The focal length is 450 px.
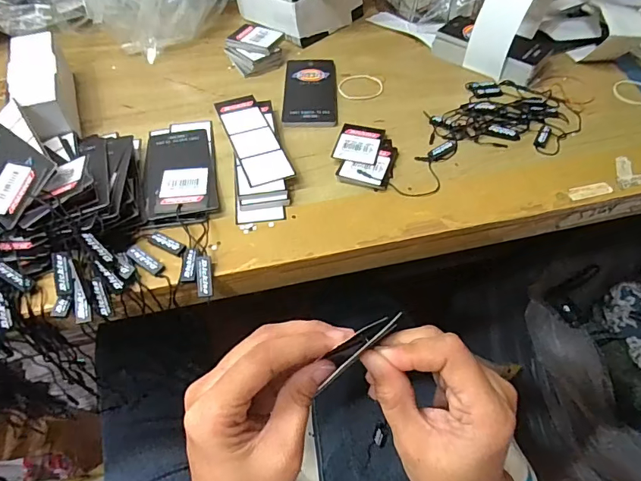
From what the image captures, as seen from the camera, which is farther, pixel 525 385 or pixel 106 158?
pixel 525 385

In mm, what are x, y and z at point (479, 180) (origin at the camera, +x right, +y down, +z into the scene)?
(131, -49, 361)

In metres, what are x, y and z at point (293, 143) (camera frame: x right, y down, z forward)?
(-0.024, -0.086, 0.391)

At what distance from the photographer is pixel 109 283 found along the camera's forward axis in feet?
0.951

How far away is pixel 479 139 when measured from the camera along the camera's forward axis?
39.3 centimetres

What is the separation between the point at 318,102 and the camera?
1.391 feet

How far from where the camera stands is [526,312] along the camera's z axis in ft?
2.630

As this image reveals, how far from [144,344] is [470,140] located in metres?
0.373

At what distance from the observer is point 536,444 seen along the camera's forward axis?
2.694 ft

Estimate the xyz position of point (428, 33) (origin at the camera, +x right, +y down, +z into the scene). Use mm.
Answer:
(123, -234, 502)

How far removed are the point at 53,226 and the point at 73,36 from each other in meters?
0.307

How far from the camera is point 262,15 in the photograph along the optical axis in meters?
0.514

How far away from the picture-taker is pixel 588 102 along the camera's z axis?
16.74 inches

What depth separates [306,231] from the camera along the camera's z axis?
0.330m

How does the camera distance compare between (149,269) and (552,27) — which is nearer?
(149,269)

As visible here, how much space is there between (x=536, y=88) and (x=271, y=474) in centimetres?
42.7

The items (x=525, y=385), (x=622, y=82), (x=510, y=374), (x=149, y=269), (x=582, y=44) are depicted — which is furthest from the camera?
(x=525, y=385)

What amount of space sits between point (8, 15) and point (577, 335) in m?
0.905

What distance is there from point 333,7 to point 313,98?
0.499 ft

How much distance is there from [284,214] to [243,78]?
0.638ft

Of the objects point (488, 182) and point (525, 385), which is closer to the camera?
point (488, 182)

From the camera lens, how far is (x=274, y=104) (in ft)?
1.370

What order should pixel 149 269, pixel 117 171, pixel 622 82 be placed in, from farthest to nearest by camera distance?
pixel 622 82 > pixel 117 171 > pixel 149 269
